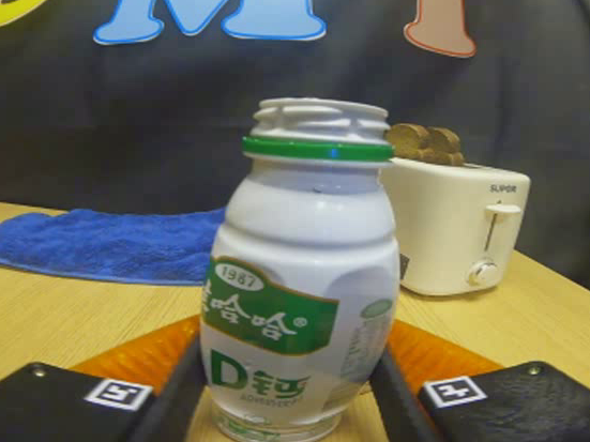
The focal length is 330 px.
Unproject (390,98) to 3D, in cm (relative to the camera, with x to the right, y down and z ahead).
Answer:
(14.4, -20.0, 43.0)

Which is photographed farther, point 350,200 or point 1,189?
point 1,189

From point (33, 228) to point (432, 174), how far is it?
0.45m

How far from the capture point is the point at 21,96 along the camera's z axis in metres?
0.36

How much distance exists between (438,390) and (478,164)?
0.51m

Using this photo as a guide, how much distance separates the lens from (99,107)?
392 mm

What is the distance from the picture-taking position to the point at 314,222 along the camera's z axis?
8.2cm

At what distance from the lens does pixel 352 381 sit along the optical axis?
0.10 m

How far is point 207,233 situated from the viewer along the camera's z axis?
0.36m

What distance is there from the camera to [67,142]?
40.8 centimetres

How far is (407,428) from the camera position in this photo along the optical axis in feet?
0.22

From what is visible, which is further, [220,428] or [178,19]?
[178,19]

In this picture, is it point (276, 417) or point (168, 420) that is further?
point (276, 417)

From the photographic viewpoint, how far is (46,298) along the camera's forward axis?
213 mm

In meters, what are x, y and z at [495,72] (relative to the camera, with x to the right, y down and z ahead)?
(0.362, -0.286, 0.414)

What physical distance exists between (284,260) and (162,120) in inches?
16.42

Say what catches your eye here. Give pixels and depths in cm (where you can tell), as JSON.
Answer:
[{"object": "table", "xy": [49, 319], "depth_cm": 18.8}, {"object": "water bottle", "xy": [302, 303]}]

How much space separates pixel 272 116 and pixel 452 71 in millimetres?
485
